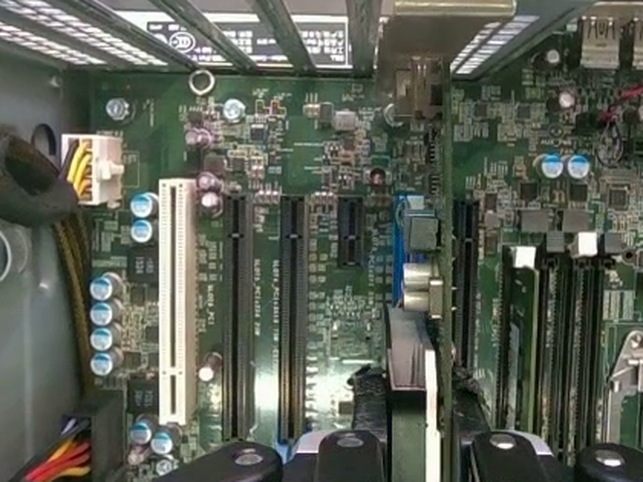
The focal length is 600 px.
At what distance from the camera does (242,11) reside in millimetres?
138

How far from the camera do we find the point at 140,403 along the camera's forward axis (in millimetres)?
227

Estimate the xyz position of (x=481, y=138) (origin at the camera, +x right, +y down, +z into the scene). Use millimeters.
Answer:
(58, -37, 213)

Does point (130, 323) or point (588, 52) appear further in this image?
point (130, 323)

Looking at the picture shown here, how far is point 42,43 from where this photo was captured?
0.17 meters

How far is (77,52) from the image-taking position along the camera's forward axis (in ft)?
0.61

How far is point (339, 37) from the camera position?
16.2cm

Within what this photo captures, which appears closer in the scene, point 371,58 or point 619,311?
point 371,58

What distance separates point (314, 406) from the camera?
8.99 inches

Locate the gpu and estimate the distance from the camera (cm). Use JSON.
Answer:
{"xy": [411, 380], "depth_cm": 13.7}

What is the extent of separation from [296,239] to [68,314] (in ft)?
0.28

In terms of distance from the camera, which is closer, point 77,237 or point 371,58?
point 371,58

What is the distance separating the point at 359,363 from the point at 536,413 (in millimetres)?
69

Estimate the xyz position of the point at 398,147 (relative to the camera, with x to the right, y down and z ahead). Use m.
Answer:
(0.028, -0.034, 0.216)

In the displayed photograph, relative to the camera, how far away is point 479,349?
0.22 meters

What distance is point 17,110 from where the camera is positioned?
19.0 centimetres

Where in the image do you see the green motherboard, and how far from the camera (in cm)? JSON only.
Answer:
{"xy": [302, 149], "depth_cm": 21.8}

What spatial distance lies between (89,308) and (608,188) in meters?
0.20

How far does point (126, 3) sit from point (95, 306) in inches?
4.70
